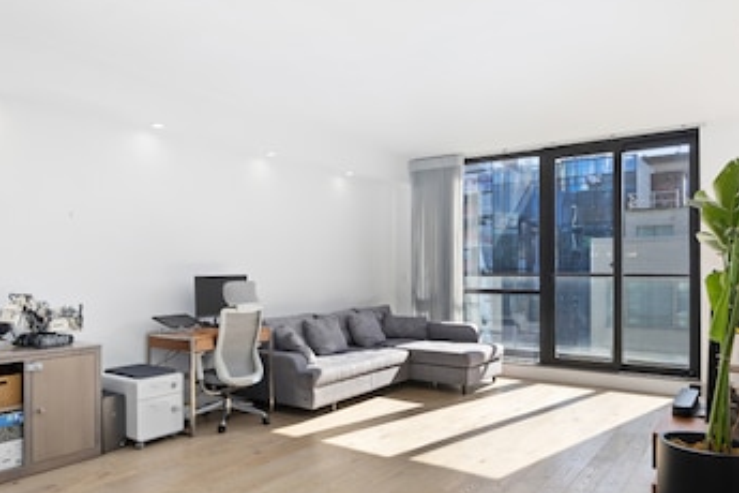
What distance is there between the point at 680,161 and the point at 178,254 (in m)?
5.28

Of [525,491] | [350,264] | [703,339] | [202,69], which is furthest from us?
[350,264]

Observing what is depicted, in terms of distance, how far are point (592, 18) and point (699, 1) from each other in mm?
538

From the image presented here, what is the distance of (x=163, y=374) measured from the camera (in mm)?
4202

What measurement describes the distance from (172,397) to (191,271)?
1.27 meters

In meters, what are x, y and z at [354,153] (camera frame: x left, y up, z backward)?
(0.21, 1.07, -6.67)

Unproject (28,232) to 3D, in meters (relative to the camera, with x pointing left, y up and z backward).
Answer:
(2.47, 0.10, -3.87)

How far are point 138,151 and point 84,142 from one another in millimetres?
470

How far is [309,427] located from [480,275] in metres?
3.65

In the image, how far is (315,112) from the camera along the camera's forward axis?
18.1 feet

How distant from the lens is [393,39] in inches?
149

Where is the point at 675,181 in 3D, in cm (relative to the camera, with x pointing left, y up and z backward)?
(-323, 68, -639)

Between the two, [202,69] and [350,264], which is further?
[350,264]

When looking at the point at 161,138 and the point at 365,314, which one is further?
the point at 365,314

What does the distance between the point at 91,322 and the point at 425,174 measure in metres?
4.59

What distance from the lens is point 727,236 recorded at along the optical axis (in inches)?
105

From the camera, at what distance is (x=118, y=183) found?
449 cm

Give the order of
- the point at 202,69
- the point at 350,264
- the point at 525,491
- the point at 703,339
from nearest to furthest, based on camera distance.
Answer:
the point at 525,491
the point at 202,69
the point at 703,339
the point at 350,264

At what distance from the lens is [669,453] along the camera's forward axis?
2.84 m

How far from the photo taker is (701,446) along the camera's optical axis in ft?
9.44

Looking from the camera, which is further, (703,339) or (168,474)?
(703,339)

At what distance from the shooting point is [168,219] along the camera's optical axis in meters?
4.86

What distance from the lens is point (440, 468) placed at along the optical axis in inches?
143
